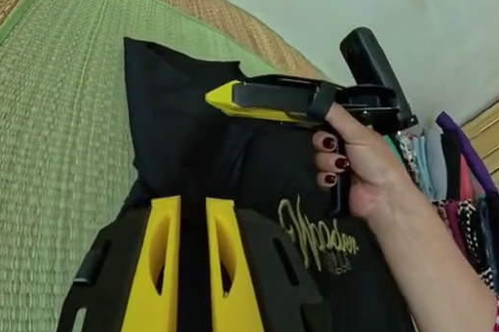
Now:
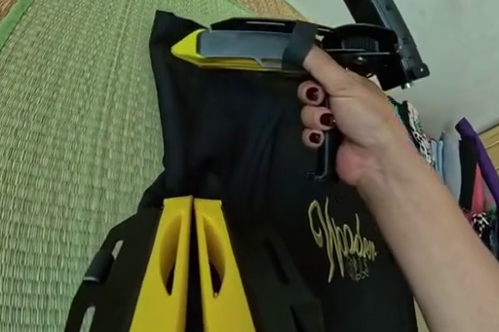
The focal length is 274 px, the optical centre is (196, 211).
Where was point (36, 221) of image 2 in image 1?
[11, 218]
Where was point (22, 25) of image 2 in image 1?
[0, 55]
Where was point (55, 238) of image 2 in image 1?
[27, 232]
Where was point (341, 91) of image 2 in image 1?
moved
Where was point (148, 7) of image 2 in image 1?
[114, 32]
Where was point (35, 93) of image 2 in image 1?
[11, 113]
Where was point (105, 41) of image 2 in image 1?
[73, 65]
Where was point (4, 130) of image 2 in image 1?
out of view
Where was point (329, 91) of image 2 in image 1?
moved
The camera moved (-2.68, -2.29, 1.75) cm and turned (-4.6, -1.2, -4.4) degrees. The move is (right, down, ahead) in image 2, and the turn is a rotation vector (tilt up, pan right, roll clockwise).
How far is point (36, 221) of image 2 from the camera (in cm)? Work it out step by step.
Match in image 1: (11, 218)
Lens distortion: too large to triangulate
Depth ~ 14.2 cm
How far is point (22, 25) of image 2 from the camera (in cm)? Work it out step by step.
Match in image 1: (0, 55)
Lens distortion: too large to triangulate
Depth ~ 17.1 cm
